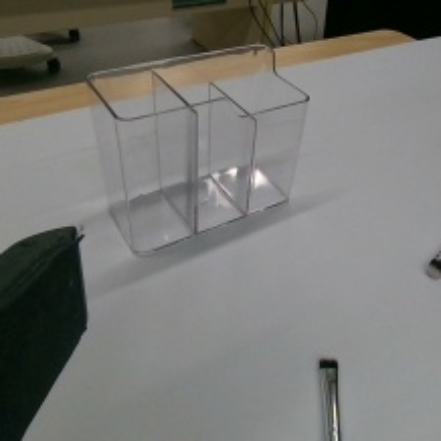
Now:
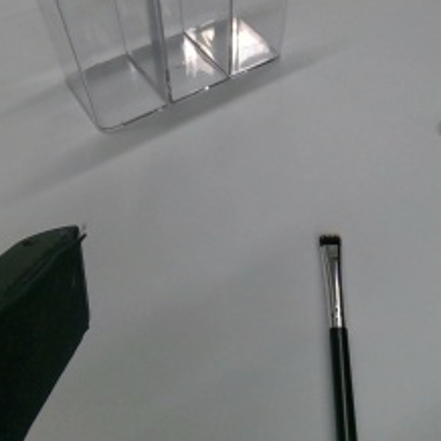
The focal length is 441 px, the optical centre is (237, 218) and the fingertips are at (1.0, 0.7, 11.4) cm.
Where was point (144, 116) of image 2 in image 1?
[172, 243]
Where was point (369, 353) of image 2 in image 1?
out of view
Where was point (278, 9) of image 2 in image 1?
[288, 159]
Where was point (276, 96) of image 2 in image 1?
[284, 232]
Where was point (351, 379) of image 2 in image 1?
out of view
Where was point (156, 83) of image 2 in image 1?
[185, 216]
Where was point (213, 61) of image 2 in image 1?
[233, 201]
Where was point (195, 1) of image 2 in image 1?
[221, 149]
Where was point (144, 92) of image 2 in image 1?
[174, 222]
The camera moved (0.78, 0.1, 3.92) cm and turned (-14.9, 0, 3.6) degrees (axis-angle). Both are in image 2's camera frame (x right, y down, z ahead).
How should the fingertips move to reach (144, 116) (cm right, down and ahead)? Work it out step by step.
Same point in image 1: (172, 243)
Lens distortion: small
With the camera's turn undone = (172, 243) rotated by (14.9, 0, -3.6) degrees = (169, 131)
Shift in x = 169 - 144 = 25 px
Pixels from centre = 169 - 237 = -68 px
Depth = (focal length * move right - pixels from centre * move ahead) / shift = (441 * 0.78 - (-68) * 3.92) / 25 = (343.98 - (-266.56)) / 25 = 610.54 / 25 = 24.4 cm
Right of the camera = (x - centre x) * depth / focal length = (144 - 237) * 24.4 / 441 = -5.1 cm
Down from the camera = (y - centre y) * depth / focal length = (116 - 218) * 24.4 / 441 = -5.6 cm
From the fingertips = (right, down, depth) - fingertips = (-5.1, -5.6, 24.4) - (1.0, 0.7, 11.4) = (-6.1, -6.3, 13.0) cm
Would the fingertips close on that exact spot? no
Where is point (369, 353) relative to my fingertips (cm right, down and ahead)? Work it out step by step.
Same point in image 1: out of view, so can't triangulate
Depth ~ 18.1 cm
Right of the camera = (x - centre x) * depth / focal length = (369 - 237) * 18.1 / 441 = 5.4 cm
Down from the camera = (y - centre y) * depth / focal length = (353 - 218) * 18.1 / 441 = 5.5 cm
From the fingertips = (right, down, depth) - fingertips = (5.4, 5.5, 18.1) - (1.0, 0.7, 11.4) = (4.4, 4.8, 6.7) cm
Would the fingertips close on that exact spot? no
